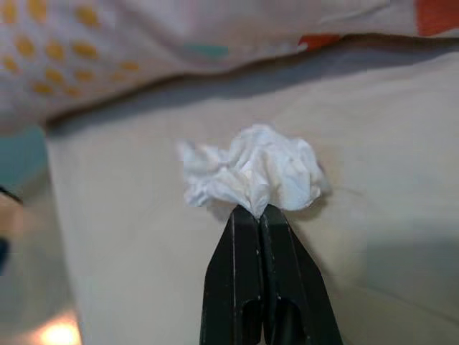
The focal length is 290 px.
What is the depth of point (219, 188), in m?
0.112
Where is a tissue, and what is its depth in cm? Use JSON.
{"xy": [251, 173], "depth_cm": 11.1}
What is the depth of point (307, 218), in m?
0.130
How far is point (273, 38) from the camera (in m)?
0.168
